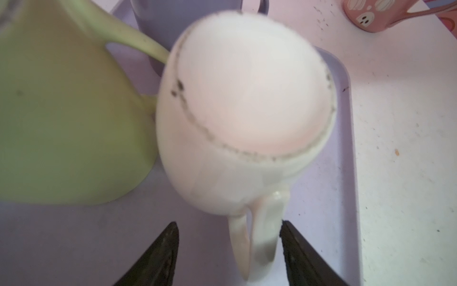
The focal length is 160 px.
Hauling the pink mug located at column 373, row 15 over to the white mug located at column 246, row 103, which side of the pink mug located at column 373, row 15 is the leading side, right or left?

Left

Should someone push the green mug located at column 78, row 144 rightward, as the camera sees it, to bring it within the gripper's reach?

Yes

Which of the pink mug located at column 373, row 15 or the green mug located at column 78, row 144 leaves more empty space between itself and the bottom of the image?

The pink mug

Suppose you trimmed away the left half of the picture. Would most of the lilac tray located at column 64, row 245 remain?

No

If your eyes travel up the frame, which of the pink mug located at column 373, row 15 or the green mug located at column 78, row 144 is the final one they meet?

The pink mug

If image x increased to the left instead, would the x of the white mug located at column 246, row 103 minus the x of the pink mug located at column 373, row 15 be negative or positive?

Positive

